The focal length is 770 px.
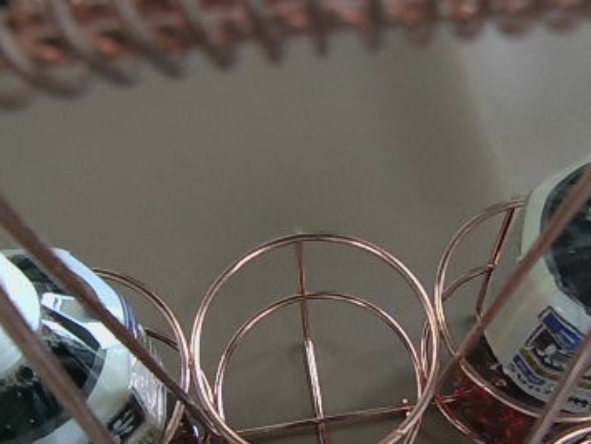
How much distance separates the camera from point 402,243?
0.415 meters

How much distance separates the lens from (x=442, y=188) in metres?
0.429

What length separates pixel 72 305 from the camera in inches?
7.91

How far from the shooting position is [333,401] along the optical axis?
0.374m

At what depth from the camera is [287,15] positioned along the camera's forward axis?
0.068 meters

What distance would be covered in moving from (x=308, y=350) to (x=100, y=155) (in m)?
0.167

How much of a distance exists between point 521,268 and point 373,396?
0.707 feet

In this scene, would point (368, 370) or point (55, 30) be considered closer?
point (55, 30)

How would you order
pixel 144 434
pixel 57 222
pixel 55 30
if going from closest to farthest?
pixel 55 30
pixel 144 434
pixel 57 222

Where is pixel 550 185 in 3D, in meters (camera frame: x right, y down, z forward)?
(0.076, -0.011, 0.226)

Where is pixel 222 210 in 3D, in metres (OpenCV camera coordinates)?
(-0.040, -0.006, 0.429)

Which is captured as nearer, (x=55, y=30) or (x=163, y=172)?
(x=55, y=30)

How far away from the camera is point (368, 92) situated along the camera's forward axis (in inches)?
18.24

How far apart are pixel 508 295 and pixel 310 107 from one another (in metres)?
0.288

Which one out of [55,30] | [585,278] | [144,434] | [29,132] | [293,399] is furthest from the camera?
[29,132]

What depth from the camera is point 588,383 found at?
0.770ft

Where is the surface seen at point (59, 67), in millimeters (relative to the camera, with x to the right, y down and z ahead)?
(-20, -13, 67)

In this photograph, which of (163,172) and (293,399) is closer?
(293,399)

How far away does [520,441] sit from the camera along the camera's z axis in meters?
0.317

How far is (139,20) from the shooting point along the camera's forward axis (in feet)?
0.215

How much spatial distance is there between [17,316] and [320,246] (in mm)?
317

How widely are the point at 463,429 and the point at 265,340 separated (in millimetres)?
120

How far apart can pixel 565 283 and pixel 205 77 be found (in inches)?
12.46
